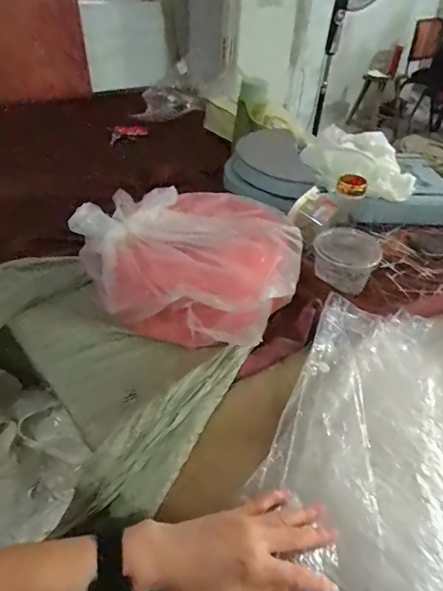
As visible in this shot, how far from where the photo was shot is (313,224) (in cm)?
78.7

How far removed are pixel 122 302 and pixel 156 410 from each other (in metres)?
0.15

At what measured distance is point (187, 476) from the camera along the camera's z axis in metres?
0.48

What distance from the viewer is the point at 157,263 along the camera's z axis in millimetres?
546

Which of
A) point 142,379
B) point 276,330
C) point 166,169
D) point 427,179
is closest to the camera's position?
point 142,379

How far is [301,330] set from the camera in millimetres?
616

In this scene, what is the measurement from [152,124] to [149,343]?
2.590ft

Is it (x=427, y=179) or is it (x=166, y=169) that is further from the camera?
(x=166, y=169)

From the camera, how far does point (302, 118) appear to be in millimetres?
2643

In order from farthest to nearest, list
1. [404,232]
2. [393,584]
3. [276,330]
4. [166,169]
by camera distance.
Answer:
[166,169] → [404,232] → [276,330] → [393,584]

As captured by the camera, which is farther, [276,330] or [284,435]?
[276,330]

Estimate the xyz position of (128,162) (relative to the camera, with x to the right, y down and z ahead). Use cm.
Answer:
(-27.1, -39.0, 123.4)

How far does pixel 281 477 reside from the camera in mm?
481

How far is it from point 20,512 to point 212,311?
0.48 metres

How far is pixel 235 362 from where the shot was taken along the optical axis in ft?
1.86

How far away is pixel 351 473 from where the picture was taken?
0.48 metres

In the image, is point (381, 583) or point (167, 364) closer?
point (381, 583)

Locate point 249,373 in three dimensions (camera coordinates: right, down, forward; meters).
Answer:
(0.038, 0.107, 0.581)

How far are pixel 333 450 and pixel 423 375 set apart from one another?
165 mm

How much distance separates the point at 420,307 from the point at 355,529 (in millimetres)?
383

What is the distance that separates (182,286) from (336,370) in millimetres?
242

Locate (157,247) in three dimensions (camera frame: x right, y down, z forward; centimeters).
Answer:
(-8.9, -6.7, 58.9)

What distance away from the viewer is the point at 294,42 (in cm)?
206.7
